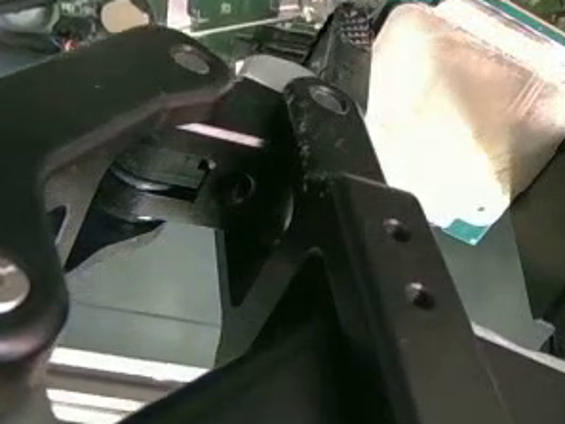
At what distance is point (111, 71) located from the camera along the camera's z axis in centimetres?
9.6

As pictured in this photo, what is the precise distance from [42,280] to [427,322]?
0.115 feet

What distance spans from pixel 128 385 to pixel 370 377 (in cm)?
18.5

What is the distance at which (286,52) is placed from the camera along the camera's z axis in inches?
12.94

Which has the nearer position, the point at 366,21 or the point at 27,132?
the point at 27,132

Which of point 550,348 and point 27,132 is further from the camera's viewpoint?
point 550,348

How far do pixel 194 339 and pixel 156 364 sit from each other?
1.6cm

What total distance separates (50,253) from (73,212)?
0.023 meters

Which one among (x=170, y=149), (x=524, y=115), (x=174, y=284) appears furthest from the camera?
(x=174, y=284)

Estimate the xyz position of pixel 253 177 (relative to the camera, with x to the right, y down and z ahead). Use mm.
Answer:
(-4, -5, 110)

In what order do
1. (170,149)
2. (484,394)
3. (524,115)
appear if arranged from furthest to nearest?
(524,115), (170,149), (484,394)

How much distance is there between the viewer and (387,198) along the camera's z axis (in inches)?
3.58

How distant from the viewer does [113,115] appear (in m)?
0.089

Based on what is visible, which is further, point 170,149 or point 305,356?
point 170,149

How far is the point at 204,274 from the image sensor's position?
0.912ft

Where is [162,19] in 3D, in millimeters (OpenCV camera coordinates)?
(-51, -82, 329)

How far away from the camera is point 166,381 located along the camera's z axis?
0.241 metres

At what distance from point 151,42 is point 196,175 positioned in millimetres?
19

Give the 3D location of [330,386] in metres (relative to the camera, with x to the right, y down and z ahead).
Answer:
(0.005, 0.017, 0.074)

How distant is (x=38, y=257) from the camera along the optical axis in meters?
0.069

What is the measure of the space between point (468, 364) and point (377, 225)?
2.0 centimetres

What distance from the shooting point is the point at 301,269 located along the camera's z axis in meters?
0.093

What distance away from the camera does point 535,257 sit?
0.447ft
